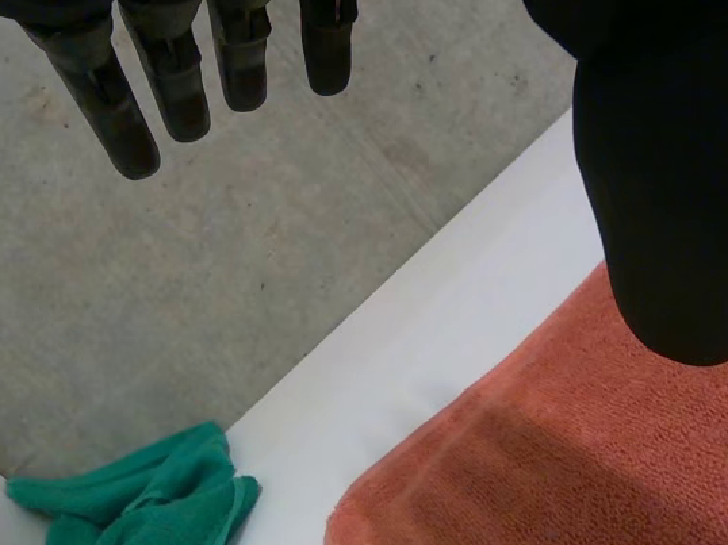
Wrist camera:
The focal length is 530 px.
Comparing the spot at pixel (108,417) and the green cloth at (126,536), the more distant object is the spot at pixel (108,417).
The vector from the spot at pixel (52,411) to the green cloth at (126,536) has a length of 25 cm.
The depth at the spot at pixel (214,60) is 60 cm.
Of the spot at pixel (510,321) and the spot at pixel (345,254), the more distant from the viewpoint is the spot at pixel (345,254).
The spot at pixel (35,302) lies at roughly 57 cm from the camera.
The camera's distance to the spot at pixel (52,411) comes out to 58 cm.
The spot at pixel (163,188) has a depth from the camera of 60 cm.
